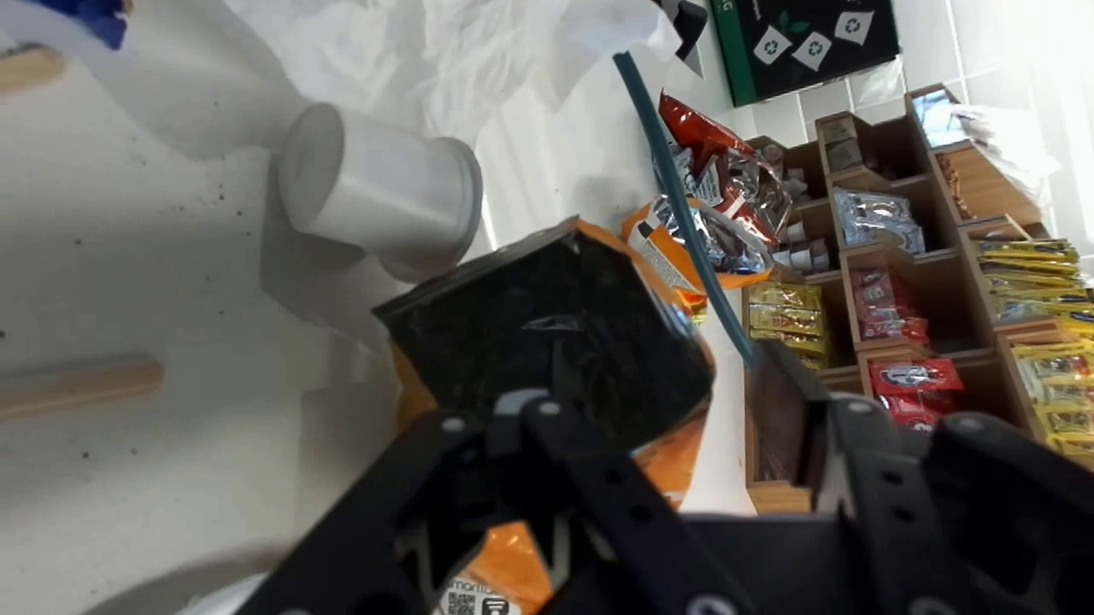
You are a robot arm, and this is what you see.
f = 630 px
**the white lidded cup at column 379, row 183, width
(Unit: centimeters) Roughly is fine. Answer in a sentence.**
Side to side, the width of the white lidded cup at column 379, row 183 is about 3 cm.

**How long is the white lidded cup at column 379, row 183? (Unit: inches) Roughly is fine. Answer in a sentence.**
Judging from the image, the white lidded cup at column 379, row 183 is about 2 in long.

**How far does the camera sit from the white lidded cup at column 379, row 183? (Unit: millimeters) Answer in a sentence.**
Measured from the camera, the white lidded cup at column 379, row 183 is 170 mm away.

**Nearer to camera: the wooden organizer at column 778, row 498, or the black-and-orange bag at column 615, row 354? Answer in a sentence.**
Of the wooden organizer at column 778, row 498 and the black-and-orange bag at column 615, row 354, nearest the camera position is the black-and-orange bag.

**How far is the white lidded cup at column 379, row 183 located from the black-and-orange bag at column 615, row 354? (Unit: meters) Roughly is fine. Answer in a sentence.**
The distance of the white lidded cup at column 379, row 183 from the black-and-orange bag at column 615, row 354 is about 0.08 m.

